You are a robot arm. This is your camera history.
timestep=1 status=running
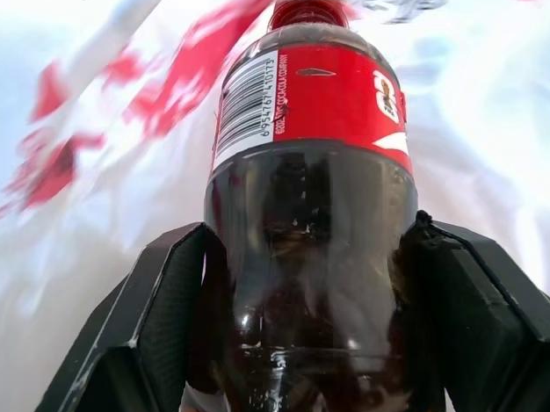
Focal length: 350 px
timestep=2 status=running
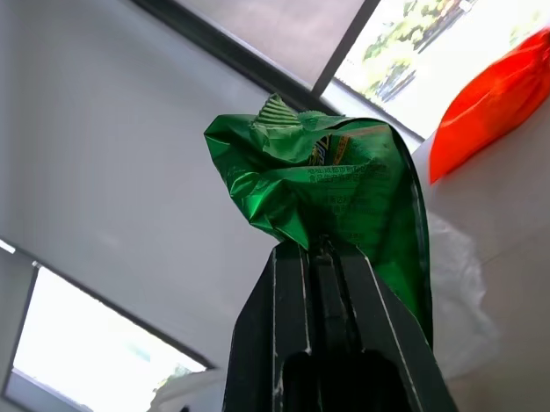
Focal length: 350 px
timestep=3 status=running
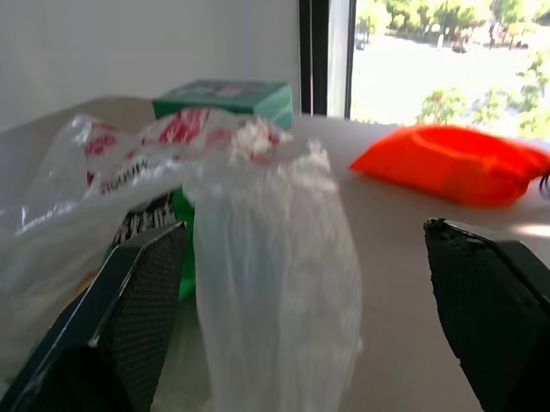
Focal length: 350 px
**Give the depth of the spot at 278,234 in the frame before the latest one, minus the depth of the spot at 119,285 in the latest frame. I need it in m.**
0.038 m

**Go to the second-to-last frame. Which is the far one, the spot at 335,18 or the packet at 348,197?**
The spot at 335,18

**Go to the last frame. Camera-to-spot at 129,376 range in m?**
Approximately 0.062 m

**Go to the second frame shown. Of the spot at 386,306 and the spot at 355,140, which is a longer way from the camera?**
The spot at 355,140

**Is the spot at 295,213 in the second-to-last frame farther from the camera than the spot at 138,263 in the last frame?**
Yep

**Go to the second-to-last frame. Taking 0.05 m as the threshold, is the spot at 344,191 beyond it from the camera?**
Yep

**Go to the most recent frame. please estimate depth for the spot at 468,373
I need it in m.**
Approximately 0.078 m

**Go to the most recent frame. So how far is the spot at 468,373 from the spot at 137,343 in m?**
Approximately 0.072 m

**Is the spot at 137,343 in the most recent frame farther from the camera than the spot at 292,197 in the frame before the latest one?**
Nope

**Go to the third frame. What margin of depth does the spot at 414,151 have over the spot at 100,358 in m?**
Approximately 0.294 m

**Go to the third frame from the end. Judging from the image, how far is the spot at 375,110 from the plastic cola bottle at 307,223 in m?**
Approximately 0.038 m

